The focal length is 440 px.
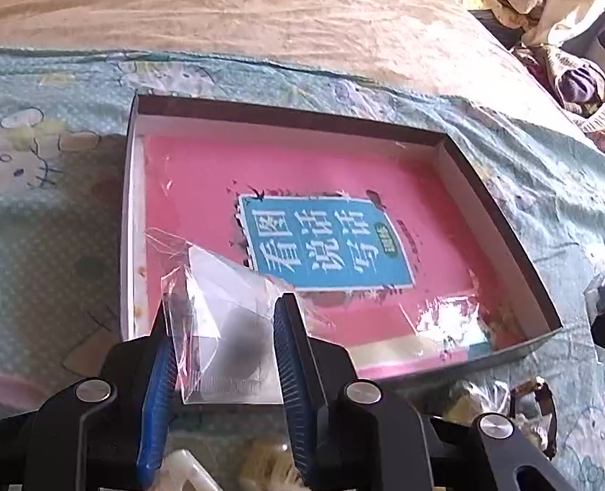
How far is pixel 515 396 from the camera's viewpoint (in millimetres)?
284

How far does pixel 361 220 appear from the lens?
13.43 inches

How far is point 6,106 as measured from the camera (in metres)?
0.289

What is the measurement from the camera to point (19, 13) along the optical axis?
0.385 meters

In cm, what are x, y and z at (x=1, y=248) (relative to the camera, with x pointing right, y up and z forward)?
(-18.1, -0.6, 22.5)

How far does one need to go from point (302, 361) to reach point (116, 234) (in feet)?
0.687

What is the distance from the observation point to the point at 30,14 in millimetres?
391

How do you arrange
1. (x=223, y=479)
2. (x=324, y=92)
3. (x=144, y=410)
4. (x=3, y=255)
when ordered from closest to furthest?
1. (x=144, y=410)
2. (x=223, y=479)
3. (x=3, y=255)
4. (x=324, y=92)

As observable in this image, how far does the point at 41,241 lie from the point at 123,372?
20.5cm

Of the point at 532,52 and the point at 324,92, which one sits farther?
the point at 532,52

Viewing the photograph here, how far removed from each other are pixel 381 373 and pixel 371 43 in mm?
523

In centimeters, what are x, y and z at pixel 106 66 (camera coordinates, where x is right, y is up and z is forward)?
(-18.3, 17.0, 36.6)

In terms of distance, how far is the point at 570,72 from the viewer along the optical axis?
4.671 ft

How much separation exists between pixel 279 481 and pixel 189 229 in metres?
0.170

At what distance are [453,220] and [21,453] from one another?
1.271 ft

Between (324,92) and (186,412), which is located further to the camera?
(324,92)

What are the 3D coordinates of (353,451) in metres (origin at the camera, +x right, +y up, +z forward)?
(0.010, -0.034, 0.068)

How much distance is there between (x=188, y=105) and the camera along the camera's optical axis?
0.319m

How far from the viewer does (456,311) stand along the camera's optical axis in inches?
12.62

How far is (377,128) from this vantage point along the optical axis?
393 millimetres

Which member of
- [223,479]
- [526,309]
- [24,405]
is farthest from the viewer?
[526,309]

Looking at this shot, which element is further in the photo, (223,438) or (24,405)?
(223,438)

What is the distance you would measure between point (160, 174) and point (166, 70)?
0.146 meters
